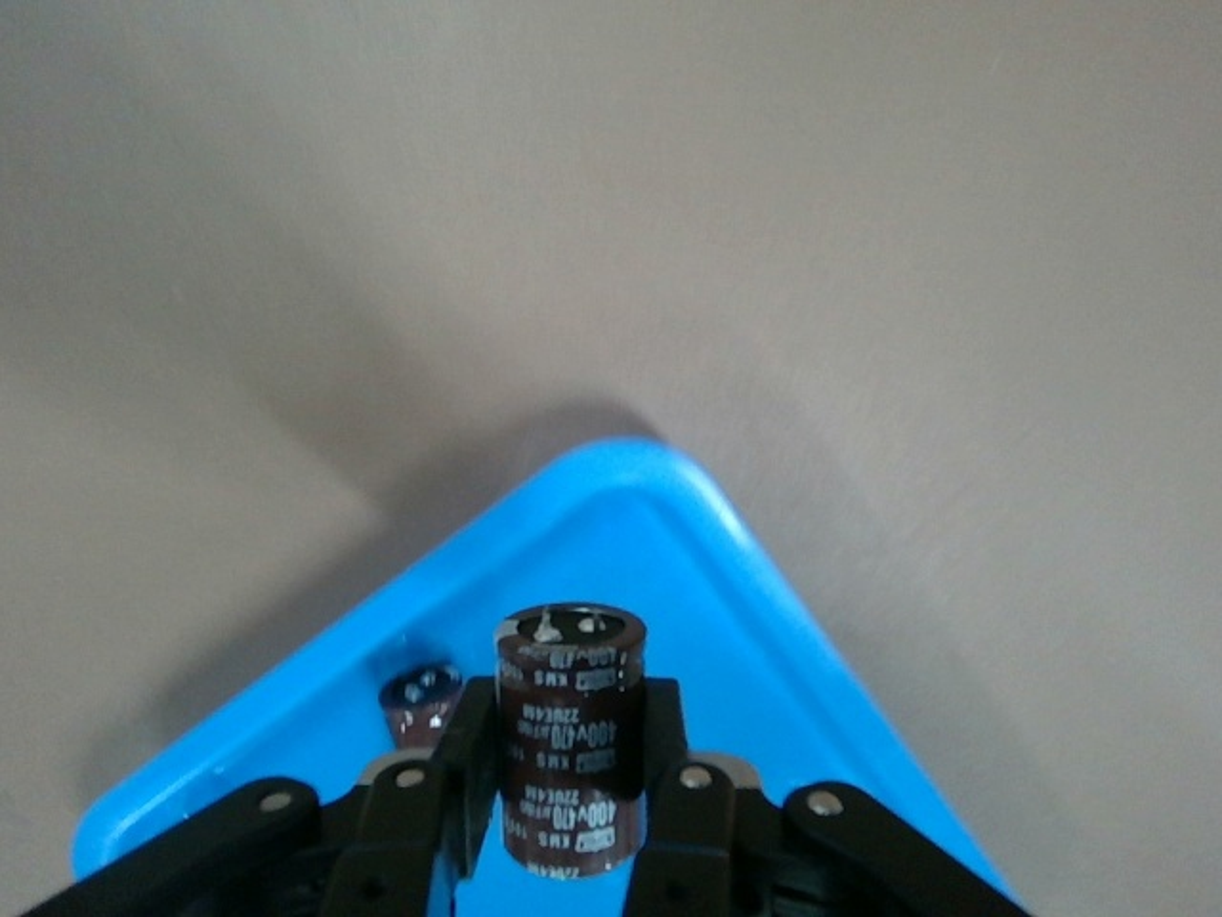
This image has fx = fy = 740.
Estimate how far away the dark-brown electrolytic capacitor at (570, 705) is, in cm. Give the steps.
Physical span ≈ 5.2 cm
Endpoints: (570, 604), (570, 877)
Span in the image = 877 − 604 = 273 px
Depth = focal length × physical span ÷ span in the image = 740 × 5.2 ÷ 273 = 14.1 cm
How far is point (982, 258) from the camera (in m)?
0.25
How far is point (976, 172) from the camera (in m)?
0.24
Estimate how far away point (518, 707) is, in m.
0.14
